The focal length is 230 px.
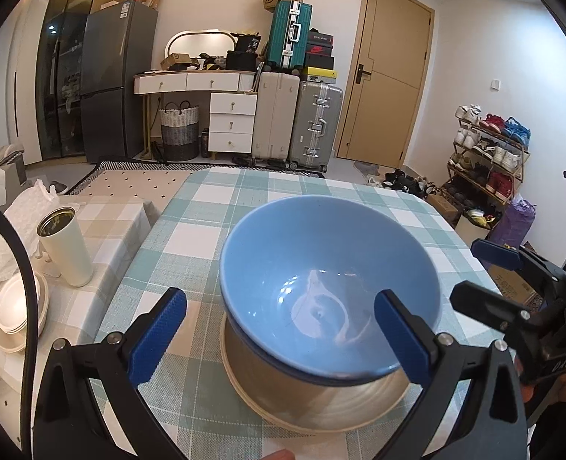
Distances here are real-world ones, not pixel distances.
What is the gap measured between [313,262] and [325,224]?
0.149ft

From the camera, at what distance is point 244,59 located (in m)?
1.653

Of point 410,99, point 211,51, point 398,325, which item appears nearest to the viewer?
point 398,325

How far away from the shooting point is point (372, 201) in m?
0.635

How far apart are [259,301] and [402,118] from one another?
131.23 inches

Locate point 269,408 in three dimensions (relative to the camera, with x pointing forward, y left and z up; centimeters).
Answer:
(18.3, 1.3, -18.8)

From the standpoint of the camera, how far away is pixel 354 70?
2169mm

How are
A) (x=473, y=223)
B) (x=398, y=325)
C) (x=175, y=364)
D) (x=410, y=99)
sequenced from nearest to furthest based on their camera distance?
(x=398, y=325), (x=175, y=364), (x=473, y=223), (x=410, y=99)

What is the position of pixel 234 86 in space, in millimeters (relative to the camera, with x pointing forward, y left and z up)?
(1727, 435, 1297)

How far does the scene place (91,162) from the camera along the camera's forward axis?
184.7cm

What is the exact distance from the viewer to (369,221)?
0.246 metres

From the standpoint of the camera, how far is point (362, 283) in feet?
0.791

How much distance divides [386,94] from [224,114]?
2095 mm

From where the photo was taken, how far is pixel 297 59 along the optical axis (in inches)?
66.97

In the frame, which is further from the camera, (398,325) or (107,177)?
(107,177)

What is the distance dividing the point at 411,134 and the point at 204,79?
9.184ft

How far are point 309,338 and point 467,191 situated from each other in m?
2.584

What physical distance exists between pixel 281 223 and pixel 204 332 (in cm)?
16.5

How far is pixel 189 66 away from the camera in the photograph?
1.634m

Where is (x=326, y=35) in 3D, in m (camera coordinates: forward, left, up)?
(1.623, -0.454, 1.961)

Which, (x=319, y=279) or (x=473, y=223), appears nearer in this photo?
(x=319, y=279)

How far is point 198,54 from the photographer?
1.737 metres

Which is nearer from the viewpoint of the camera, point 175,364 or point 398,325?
point 398,325
